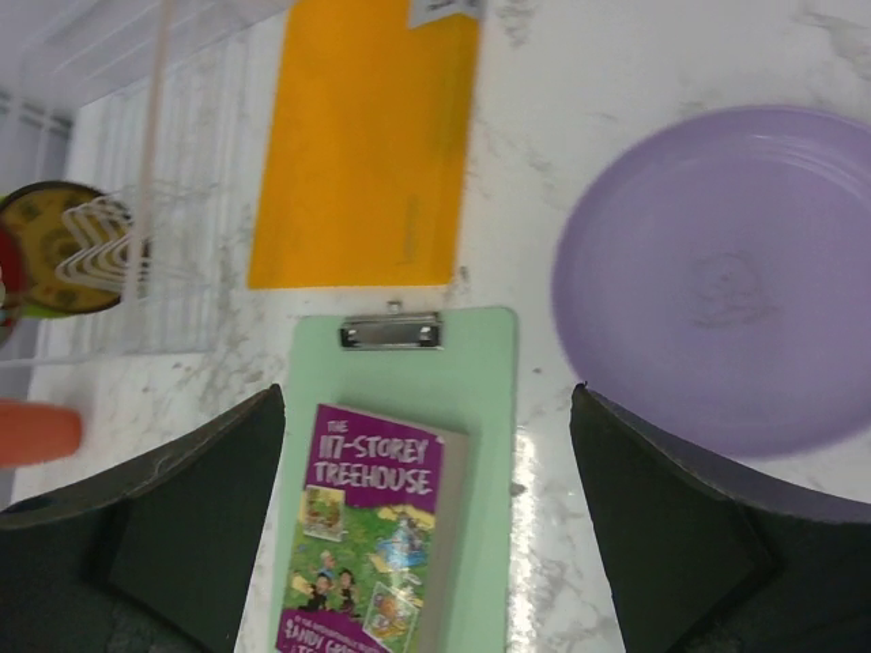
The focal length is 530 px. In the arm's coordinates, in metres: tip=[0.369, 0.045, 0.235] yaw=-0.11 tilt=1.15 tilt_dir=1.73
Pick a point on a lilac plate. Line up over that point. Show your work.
Lilac plate: pixel (712, 272)
Going straight down, the gripper lands at: (605, 423)
Error right in the picture ≈ 0.070 m
Error up in the picture ≈ 0.087 m
Picture right, in the arm's axes = (cos(yaw), sin(yaw)) = (cos(-0.11), sin(-0.11)) = (0.994, -0.110)
Picture up, in the arm's axes = (-sin(yaw), cos(yaw)) = (0.110, 0.994)
Move = error right × picture right + error up × picture up = 0.070 × (0.994, -0.110) + 0.087 × (0.110, 0.994) = (0.079, 0.079) m
Target = tip + move = (0.369, 0.045) + (0.079, 0.079) = (0.448, 0.124) m
Distance to move = √(0.079² + 0.079²) = 0.112 m
Already lined up (within 0.02 m)? 0.112 ≥ 0.02, so no
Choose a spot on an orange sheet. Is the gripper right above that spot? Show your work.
Orange sheet: pixel (361, 193)
Going straight down, the gripper lands at: (605, 423)
Error right in the picture ≈ -0.195 m
Error up in the picture ≈ 0.204 m
Picture right, in the arm's axes = (cos(yaw), sin(yaw)) = (cos(-0.11), sin(-0.11)) = (0.994, -0.110)
Picture up, in the arm's axes = (-sin(yaw), cos(yaw)) = (0.110, 0.994)
Move = error right × picture right + error up × picture up = -0.195 × (0.994, -0.110) + 0.204 × (0.110, 0.994) = (-0.171, 0.224) m
Target = tip + move = (0.369, 0.045) + (-0.171, 0.224) = (0.198, 0.269) m
Distance to move = √((-0.171)² + 0.224²) = 0.282 m
Lined up (within 0.02 m)? 0.282 ≥ 0.02, so no
